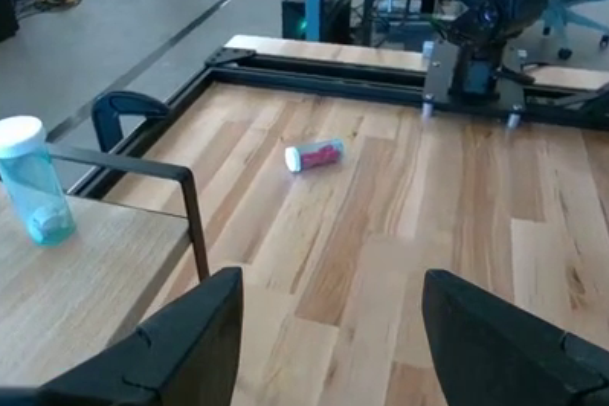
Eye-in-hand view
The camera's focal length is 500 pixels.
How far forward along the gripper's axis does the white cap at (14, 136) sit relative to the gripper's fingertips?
About 12.4cm.
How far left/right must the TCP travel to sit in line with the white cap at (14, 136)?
Should be 13.9cm left.
